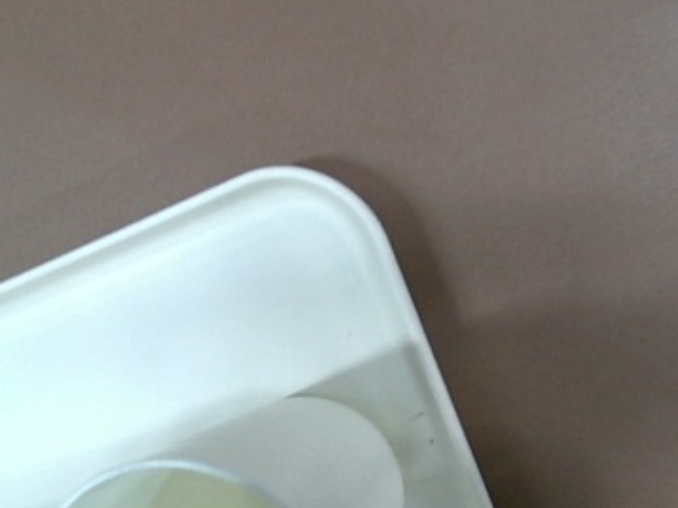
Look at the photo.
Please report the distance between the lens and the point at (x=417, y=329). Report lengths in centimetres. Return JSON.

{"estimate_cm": 21.4}

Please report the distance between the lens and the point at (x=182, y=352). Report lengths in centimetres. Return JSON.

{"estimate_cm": 24.2}

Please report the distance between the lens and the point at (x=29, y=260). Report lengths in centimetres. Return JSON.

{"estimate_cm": 25.9}

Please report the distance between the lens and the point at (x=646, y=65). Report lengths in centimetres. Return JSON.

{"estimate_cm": 19.4}

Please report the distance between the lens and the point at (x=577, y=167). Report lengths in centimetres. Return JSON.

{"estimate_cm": 20.2}

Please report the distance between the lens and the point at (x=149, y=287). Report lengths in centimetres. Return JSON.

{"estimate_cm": 24.3}

